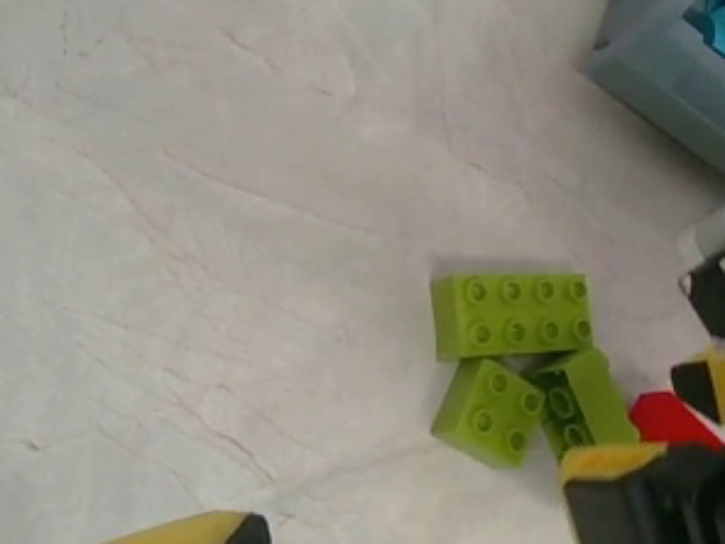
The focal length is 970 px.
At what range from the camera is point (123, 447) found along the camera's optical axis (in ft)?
1.078

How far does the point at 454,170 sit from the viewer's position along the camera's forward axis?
0.398m

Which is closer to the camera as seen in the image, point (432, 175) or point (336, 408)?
point (336, 408)

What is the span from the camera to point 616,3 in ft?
1.427

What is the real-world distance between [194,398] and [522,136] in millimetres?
178

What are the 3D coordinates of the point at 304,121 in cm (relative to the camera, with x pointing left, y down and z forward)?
(2.1, -5.8, 37.4)

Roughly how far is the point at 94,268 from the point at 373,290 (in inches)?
3.96

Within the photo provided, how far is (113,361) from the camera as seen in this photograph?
33.2 centimetres

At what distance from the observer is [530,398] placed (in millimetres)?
372

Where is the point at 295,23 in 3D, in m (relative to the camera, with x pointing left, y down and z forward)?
(0.026, -0.097, 0.379)

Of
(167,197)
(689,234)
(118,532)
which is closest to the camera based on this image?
(689,234)

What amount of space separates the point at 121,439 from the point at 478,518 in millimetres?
137

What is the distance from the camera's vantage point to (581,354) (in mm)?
375

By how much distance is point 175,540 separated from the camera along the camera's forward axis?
0.087 meters

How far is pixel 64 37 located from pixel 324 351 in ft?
0.463

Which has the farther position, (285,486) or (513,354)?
(513,354)

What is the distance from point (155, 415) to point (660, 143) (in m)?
0.263

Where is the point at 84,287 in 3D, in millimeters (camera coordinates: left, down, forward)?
(89, 4, 331)

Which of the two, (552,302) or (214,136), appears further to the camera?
(552,302)

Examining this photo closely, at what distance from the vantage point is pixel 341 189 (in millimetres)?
375

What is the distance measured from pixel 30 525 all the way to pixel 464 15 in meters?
0.256

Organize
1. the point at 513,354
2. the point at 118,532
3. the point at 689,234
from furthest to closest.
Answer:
1. the point at 513,354
2. the point at 118,532
3. the point at 689,234

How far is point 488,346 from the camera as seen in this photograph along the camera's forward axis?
368 mm
